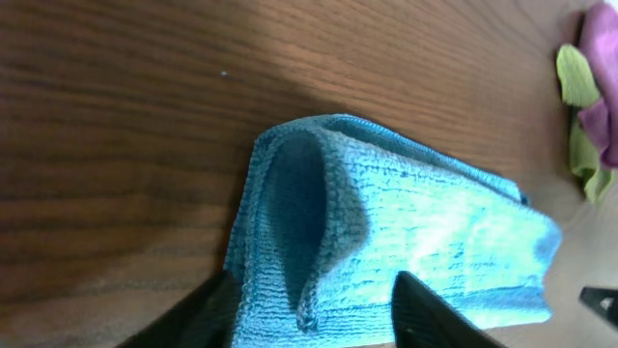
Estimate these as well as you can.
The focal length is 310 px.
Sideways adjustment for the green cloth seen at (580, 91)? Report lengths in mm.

right: 323

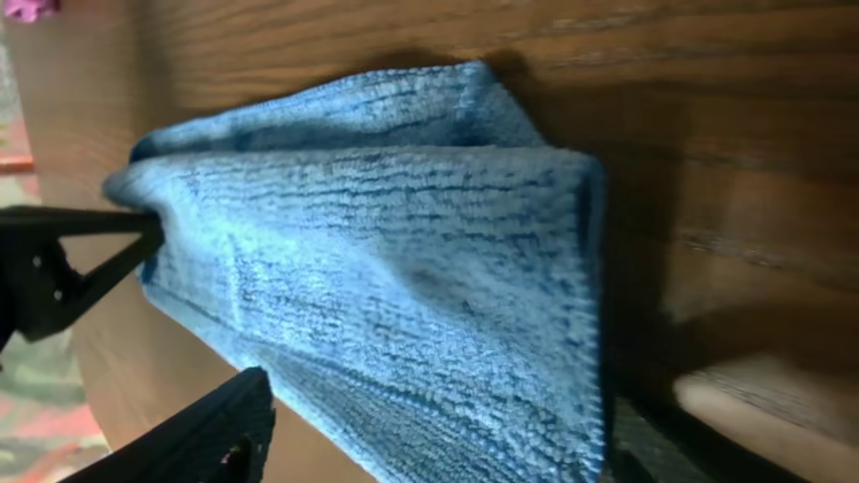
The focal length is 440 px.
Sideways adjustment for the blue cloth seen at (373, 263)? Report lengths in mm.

left: 14

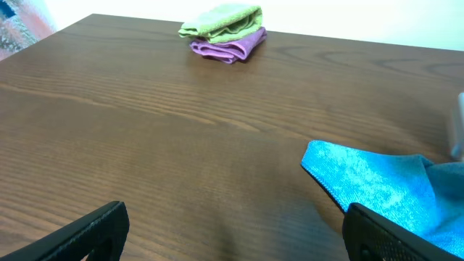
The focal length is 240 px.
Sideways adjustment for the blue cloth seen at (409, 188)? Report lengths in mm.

right: 186

